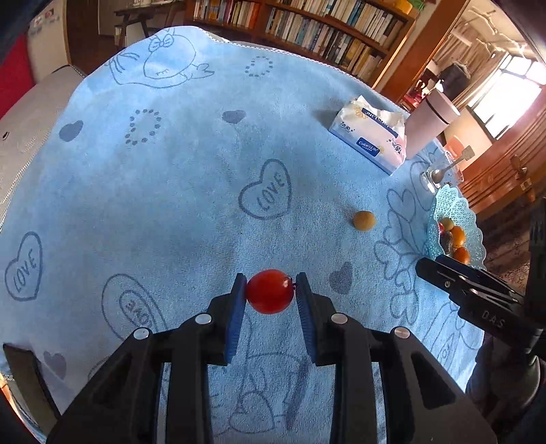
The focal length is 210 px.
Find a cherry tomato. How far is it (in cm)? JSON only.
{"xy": [270, 290], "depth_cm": 11.3}
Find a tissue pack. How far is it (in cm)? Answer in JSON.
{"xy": [374, 131], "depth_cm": 26.5}
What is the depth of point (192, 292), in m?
0.172
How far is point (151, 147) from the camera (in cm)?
20.8
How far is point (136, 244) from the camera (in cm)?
17.1
